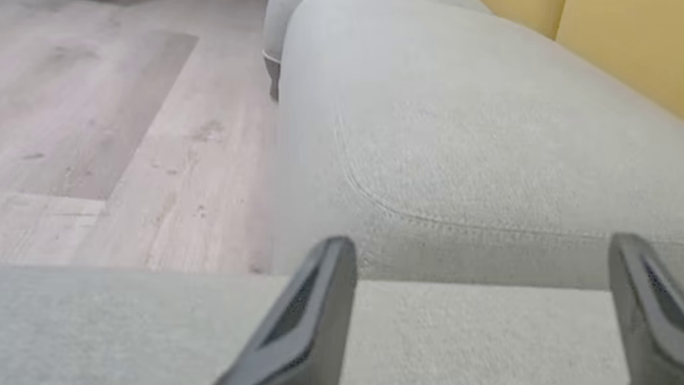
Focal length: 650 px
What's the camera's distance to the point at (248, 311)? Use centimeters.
Maybe 28.6 cm.
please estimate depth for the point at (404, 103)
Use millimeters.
I'd estimate 661 mm.
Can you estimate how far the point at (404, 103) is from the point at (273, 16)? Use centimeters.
Approximately 109.9 cm.
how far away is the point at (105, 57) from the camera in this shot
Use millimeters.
The camera is 1799 mm from the point at (105, 57).
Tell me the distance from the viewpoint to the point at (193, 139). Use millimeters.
That's 1409 mm.
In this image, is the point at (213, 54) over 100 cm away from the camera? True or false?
True
